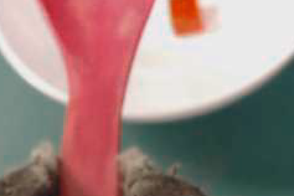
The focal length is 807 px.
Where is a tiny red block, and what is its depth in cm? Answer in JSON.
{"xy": [186, 13], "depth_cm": 37.5}
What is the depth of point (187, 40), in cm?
38.4
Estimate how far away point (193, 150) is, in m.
0.374
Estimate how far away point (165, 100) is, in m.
0.350
